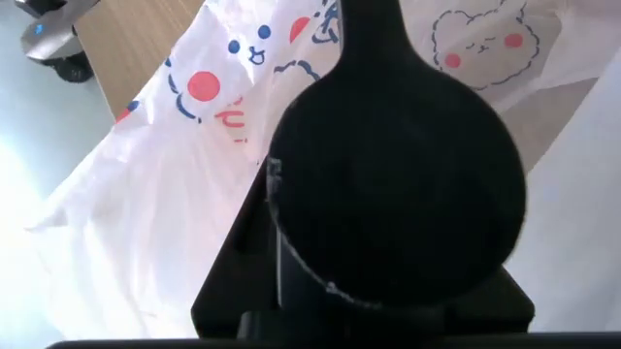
The distance between the camera and pixel 69,198 comes out to 12.2 cm.
The segment joining pixel 166,197 and pixel 196,172 has a length of 1.8 cm.
Pixel 539,127 and pixel 94,159 differ in depth, and the closer of them is pixel 94,159.
The distance between the camera and pixel 196,172 comes out to 14.8 cm.
Measured from the camera, pixel 184,57 is 13.0 cm away.
